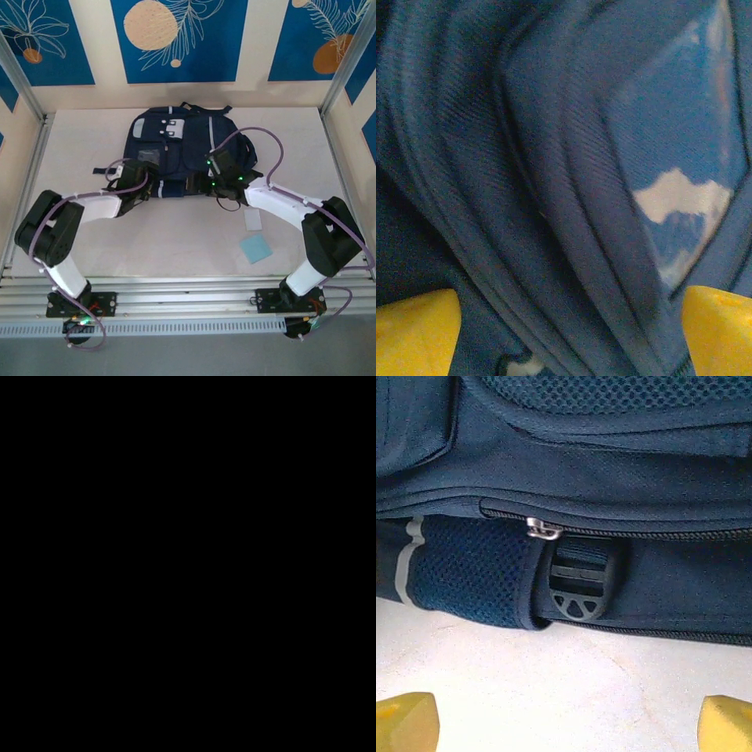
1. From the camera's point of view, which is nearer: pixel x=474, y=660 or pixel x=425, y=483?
Pixel x=425, y=483.
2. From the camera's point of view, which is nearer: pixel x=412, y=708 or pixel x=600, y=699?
Pixel x=412, y=708.
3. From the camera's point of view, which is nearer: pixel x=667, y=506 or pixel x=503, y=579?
Pixel x=667, y=506.
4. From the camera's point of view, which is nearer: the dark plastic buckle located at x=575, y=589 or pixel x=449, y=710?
The dark plastic buckle located at x=575, y=589.
